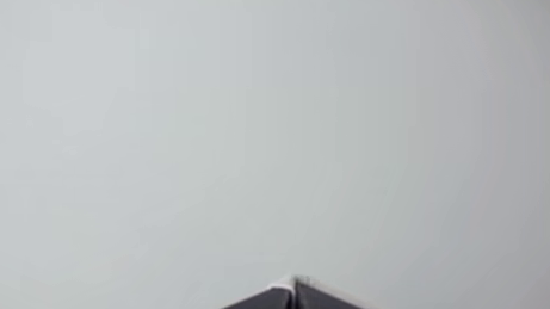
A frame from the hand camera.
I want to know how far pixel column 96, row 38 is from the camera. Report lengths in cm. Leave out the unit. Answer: 54.1
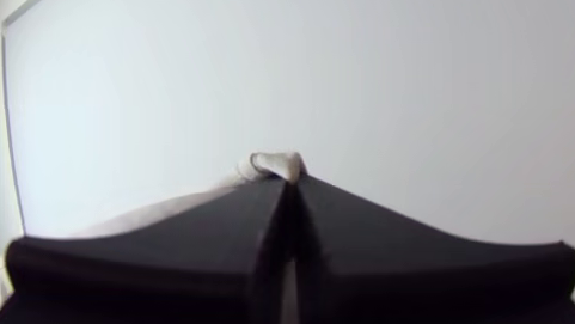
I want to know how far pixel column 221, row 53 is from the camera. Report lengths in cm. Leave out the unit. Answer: 72.8
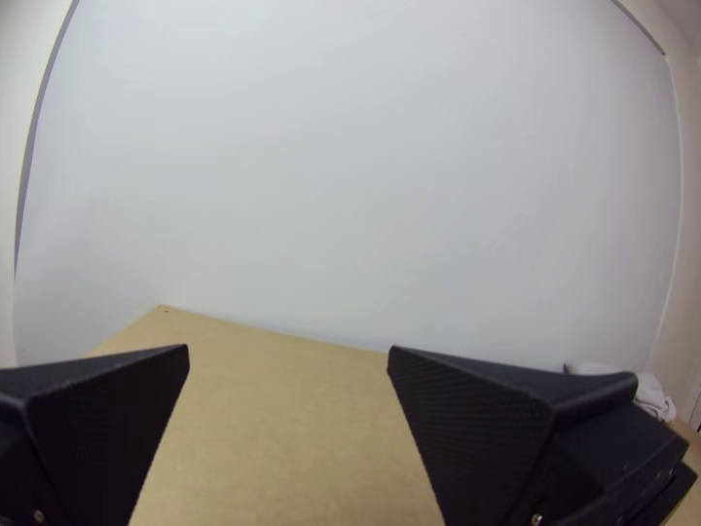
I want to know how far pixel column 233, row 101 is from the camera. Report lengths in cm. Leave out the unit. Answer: 50.4
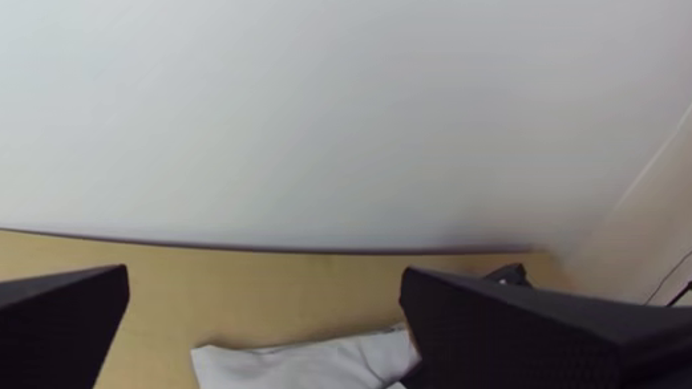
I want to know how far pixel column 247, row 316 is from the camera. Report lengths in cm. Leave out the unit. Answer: 60.6
